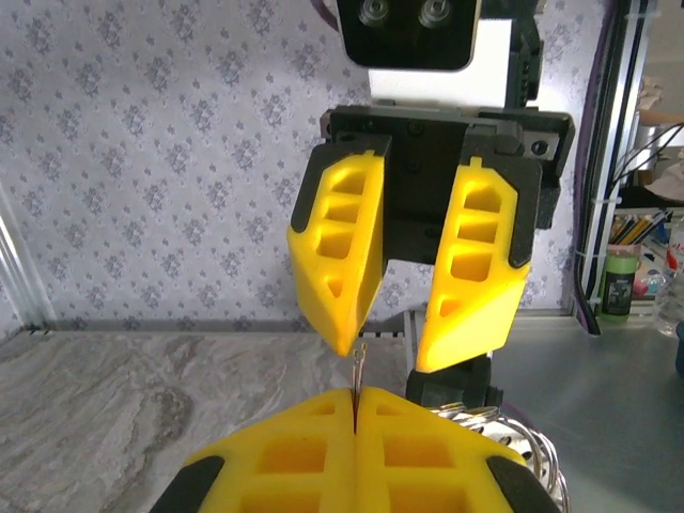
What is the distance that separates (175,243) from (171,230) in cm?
2.5

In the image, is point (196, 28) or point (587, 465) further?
point (196, 28)

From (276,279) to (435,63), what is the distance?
655 millimetres

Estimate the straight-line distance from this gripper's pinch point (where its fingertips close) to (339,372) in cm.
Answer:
54.1

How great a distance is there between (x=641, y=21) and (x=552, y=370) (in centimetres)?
46.4

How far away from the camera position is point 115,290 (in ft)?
2.654

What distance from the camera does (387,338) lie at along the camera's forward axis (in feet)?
2.247

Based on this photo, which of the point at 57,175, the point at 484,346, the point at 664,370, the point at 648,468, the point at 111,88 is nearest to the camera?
the point at 484,346

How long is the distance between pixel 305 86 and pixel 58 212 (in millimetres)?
507

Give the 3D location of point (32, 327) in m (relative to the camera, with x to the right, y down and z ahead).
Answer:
(-0.630, 0.141, 0.830)

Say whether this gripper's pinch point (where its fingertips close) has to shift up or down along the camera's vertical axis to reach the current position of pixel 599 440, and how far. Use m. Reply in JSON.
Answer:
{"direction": "down", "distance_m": 0.175}

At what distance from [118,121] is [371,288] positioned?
27.06 inches

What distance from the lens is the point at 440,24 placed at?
124mm

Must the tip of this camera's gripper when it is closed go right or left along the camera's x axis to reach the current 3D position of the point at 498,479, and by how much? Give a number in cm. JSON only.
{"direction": "right", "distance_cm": 2.0}

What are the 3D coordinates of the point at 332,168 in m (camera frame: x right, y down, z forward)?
(-0.005, -0.030, 0.141)

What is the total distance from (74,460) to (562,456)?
56.9cm

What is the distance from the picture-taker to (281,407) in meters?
0.557

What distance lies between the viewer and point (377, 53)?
13.8 cm

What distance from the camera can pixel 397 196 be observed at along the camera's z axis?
0.173 meters

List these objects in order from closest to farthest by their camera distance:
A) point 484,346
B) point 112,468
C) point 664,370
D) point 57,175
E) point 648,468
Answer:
point 484,346 < point 648,468 < point 112,468 < point 664,370 < point 57,175

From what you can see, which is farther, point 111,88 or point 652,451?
point 111,88

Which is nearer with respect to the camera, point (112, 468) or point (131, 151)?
point (112, 468)

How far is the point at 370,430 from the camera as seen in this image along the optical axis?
72mm

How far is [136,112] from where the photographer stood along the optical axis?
0.664 m

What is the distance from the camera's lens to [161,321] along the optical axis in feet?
2.718

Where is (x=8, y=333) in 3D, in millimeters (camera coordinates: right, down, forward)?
(-644, 146, 787)

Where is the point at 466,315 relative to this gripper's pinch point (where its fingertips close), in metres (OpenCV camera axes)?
(0.030, -0.020, 0.017)
